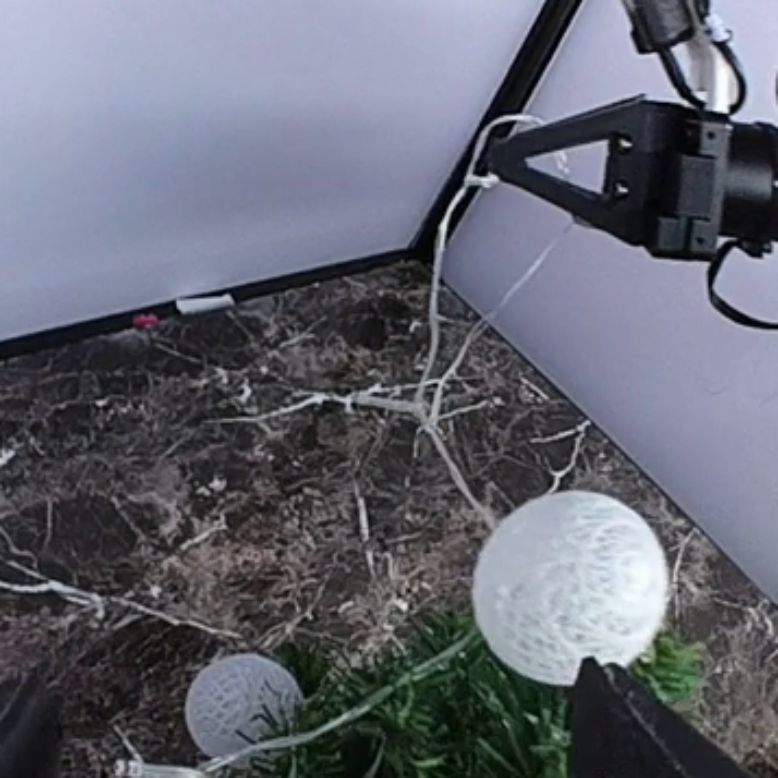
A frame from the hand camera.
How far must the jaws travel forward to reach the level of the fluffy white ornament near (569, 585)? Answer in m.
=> The fluffy white ornament near (569, 585): 0.062 m.
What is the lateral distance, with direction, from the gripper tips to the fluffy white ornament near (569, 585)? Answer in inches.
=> Around 2.5 in to the right.
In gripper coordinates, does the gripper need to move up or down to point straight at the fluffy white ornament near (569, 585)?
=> The gripper should go down.
